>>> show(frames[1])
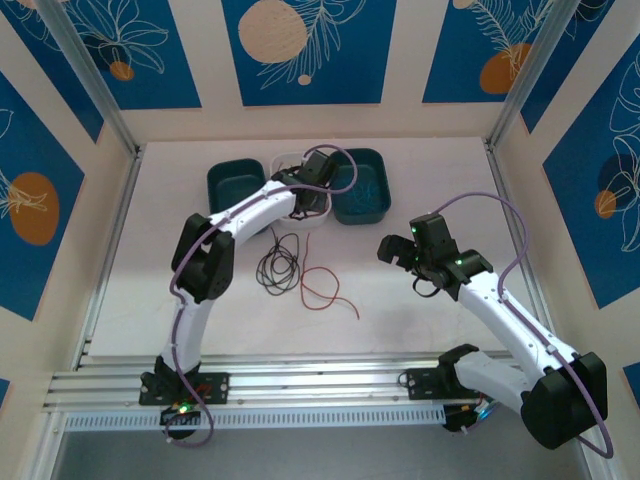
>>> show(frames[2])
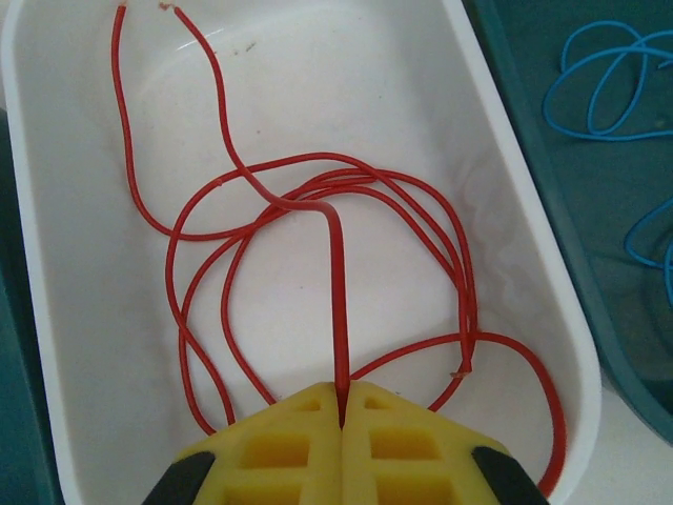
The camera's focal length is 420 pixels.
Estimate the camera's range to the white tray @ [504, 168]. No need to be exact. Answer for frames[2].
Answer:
Close to 12 cm.
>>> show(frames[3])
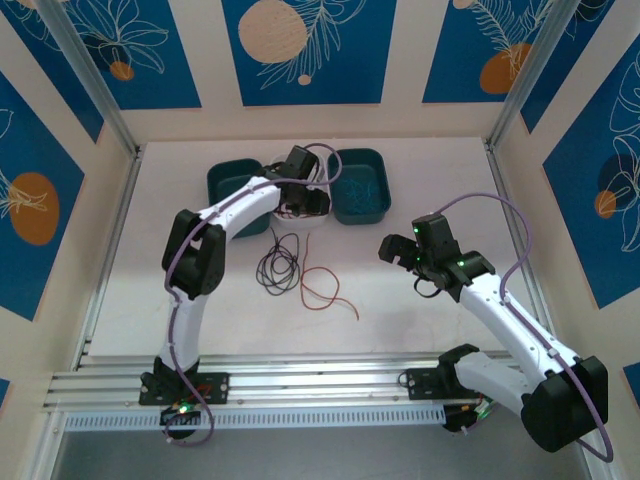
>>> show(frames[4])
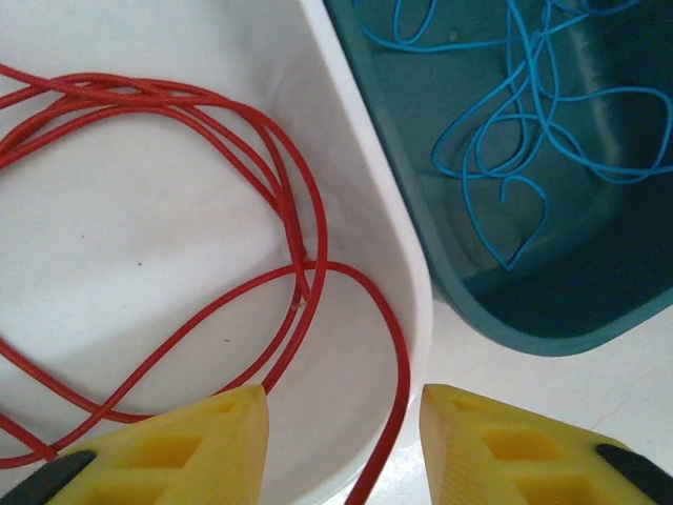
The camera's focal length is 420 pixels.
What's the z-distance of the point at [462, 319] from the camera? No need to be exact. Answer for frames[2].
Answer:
That's 17 cm.
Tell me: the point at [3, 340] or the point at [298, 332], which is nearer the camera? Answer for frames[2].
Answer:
The point at [3, 340] is nearer.
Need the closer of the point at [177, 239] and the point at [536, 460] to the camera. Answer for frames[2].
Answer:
That would be the point at [536, 460].
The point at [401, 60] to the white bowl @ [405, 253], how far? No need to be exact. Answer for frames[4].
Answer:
About 11 cm.
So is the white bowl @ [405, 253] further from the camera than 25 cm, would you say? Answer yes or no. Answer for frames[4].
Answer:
No.
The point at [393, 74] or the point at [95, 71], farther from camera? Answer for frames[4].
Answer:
The point at [393, 74], I'd say.
